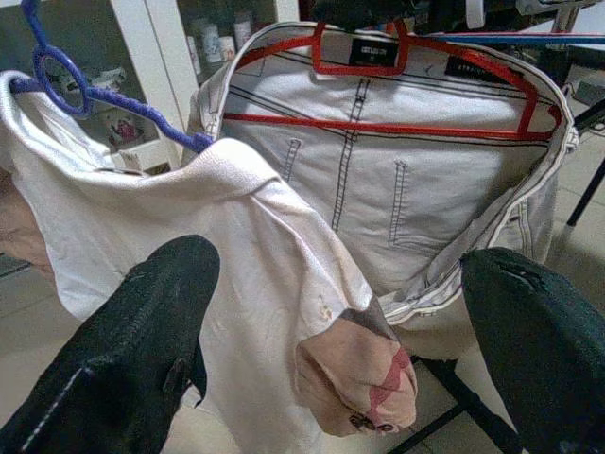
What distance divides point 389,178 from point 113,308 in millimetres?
326

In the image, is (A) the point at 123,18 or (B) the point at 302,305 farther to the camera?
(A) the point at 123,18

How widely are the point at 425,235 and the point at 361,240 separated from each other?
0.066m

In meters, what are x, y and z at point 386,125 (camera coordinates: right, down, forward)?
(0.072, -0.095, 0.352)

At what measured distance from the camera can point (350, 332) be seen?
23.9 centimetres

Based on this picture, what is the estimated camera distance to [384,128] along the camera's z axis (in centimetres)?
35.3

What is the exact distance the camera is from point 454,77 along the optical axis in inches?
12.82

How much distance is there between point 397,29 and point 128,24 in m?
0.679

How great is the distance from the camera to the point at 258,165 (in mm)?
200

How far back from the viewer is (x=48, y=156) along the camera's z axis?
24.5cm

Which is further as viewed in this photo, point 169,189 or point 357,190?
point 357,190

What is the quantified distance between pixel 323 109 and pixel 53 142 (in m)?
0.223

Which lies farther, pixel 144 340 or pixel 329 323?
pixel 329 323

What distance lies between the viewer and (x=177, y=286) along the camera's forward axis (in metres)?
0.075

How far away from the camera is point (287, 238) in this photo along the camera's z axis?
21.5 centimetres

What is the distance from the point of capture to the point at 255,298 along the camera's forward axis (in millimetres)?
252

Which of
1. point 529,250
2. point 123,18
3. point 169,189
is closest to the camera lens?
point 169,189

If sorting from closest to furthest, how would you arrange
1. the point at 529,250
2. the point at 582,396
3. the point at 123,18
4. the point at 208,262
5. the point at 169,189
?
the point at 582,396
the point at 208,262
the point at 169,189
the point at 529,250
the point at 123,18

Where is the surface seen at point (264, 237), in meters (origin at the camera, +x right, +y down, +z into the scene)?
(-0.025, 0.006, 0.221)

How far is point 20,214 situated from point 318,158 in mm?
272

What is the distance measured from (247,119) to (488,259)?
13.26 inches

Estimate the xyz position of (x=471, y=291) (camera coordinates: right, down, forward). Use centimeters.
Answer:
(4.1, 1.6, 9.7)

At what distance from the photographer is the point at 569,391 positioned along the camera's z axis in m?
0.063
